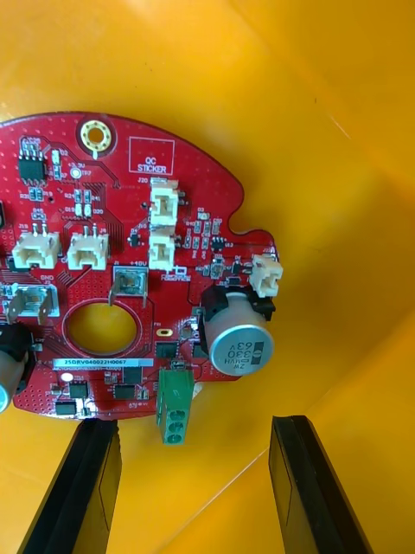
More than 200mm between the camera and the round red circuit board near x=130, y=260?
No
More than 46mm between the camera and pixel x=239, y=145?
Yes
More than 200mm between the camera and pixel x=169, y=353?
No
